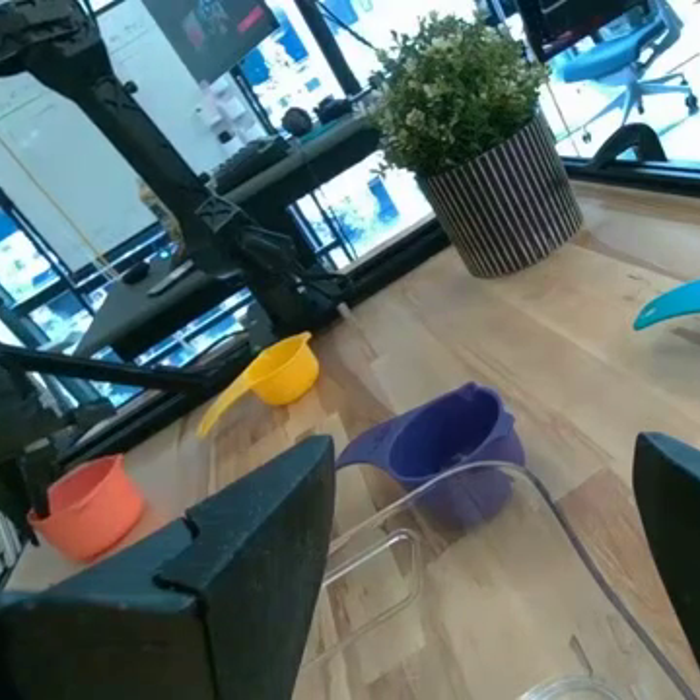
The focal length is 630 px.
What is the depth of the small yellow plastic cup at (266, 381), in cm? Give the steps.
Physical size ~ 11.7 cm
Edges: (207, 411), (316, 356)
Apparent size = sqrt((316 - 207)**2 + (411 - 356)**2) = 122 px
Depth = focal length * physical size / apparent size = 630 * 11.7 / 122 = 60.4 cm
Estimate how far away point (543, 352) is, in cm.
46.6
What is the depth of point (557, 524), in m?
0.325
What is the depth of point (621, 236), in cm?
56.0
